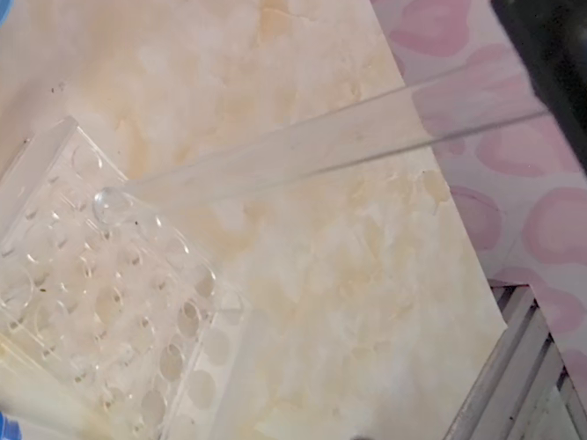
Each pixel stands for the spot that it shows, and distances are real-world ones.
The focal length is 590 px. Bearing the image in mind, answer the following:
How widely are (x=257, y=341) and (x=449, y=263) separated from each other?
21.8 centimetres

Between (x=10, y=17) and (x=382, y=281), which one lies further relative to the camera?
(x=382, y=281)

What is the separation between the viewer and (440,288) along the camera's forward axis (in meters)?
0.503

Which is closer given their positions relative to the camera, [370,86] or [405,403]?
[405,403]

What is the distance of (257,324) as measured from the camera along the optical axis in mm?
346

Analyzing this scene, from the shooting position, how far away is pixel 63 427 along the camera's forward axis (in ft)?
0.798

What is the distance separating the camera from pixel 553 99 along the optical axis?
0.459 feet

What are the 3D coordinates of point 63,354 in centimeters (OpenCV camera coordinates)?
(-9.5, 5.5, 24.6)

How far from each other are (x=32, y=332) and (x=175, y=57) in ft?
0.530

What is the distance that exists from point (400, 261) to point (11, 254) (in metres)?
0.298

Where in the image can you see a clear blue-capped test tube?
[321,148]

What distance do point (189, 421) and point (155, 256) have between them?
7.4 centimetres

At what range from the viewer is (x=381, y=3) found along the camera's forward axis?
560mm

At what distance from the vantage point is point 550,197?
0.580 m

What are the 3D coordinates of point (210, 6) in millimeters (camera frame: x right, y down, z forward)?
(-46, -118, 351)

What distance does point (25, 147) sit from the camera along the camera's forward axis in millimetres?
241

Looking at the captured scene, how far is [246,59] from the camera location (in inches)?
14.60

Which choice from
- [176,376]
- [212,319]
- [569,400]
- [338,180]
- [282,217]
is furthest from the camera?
[569,400]

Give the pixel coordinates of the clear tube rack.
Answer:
(92, 293)
